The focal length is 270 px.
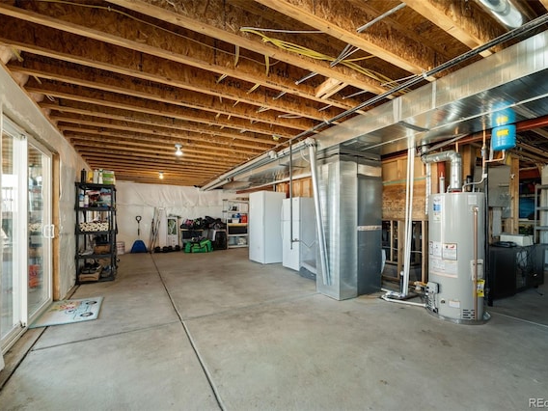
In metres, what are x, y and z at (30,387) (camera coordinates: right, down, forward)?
(-1.68, 1.26, 1.95)

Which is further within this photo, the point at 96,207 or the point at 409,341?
the point at 96,207

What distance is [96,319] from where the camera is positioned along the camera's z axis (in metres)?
3.16

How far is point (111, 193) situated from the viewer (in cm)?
531

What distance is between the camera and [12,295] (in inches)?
114

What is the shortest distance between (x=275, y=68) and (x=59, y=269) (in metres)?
3.85

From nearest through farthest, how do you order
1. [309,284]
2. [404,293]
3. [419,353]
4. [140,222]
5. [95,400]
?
[95,400] → [419,353] → [404,293] → [309,284] → [140,222]

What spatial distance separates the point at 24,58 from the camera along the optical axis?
2.42 m

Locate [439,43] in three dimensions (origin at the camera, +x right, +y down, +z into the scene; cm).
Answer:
(137, -134, 222)

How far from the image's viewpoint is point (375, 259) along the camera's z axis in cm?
412

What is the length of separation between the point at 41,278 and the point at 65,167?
63.2 inches

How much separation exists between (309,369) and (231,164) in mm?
5059

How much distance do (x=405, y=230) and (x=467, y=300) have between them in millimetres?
1276

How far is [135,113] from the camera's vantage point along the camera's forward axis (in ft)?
11.6

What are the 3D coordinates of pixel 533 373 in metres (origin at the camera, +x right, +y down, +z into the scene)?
(1.95, 1.26, 2.00)

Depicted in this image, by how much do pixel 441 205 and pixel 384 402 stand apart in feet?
7.40

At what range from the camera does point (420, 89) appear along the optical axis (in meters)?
2.56

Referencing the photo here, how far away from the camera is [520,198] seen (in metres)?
7.00

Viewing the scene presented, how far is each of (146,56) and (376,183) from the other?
11.0 ft

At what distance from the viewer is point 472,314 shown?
293 cm

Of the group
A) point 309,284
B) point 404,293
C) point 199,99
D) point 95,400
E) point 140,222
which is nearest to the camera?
point 95,400

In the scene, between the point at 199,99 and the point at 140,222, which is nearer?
the point at 199,99

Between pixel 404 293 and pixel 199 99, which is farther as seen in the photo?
pixel 404 293
